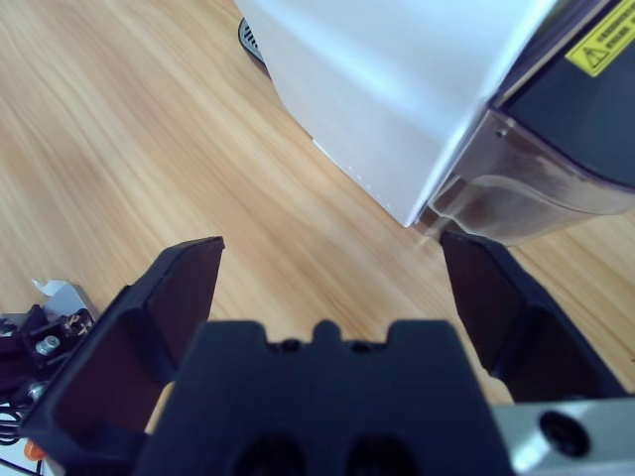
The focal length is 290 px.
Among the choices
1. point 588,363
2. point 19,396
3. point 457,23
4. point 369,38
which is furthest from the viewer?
point 19,396

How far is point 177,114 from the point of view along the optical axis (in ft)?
1.034

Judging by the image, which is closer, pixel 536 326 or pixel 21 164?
pixel 536 326

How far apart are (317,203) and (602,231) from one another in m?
0.245

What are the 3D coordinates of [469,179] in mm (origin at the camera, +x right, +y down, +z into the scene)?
(69, -35, 141)

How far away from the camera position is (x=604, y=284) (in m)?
0.235

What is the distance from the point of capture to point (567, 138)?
9.4 cm

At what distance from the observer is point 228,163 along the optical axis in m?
0.298

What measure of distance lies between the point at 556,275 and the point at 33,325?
46.4cm

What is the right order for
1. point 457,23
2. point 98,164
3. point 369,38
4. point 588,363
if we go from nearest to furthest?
1. point 588,363
2. point 457,23
3. point 369,38
4. point 98,164

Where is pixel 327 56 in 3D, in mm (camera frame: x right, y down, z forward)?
(1, -100, 149)

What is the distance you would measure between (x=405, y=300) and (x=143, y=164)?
0.982 ft

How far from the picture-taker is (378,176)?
0.218 m

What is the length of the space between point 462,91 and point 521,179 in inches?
1.63

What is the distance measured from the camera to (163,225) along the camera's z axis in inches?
11.62

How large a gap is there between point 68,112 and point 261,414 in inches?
17.73

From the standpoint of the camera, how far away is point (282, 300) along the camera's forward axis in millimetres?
268

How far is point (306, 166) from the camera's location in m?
0.287

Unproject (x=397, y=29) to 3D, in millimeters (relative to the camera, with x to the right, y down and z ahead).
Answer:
(26, -81, 107)

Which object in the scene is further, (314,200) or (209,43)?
(209,43)

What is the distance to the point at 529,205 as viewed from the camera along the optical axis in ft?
0.412

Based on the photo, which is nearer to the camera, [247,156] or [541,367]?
[541,367]

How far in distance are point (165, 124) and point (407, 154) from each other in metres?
0.280
